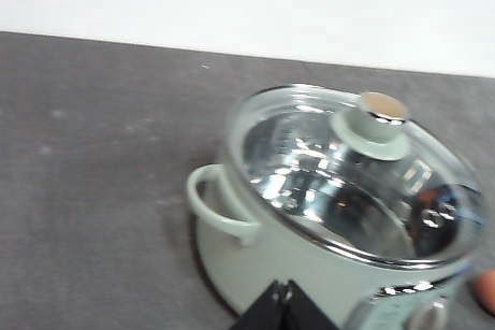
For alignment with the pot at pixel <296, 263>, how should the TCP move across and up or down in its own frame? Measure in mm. 10 mm right and 94 mm down.
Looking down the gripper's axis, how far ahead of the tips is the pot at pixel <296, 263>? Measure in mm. 194 mm.
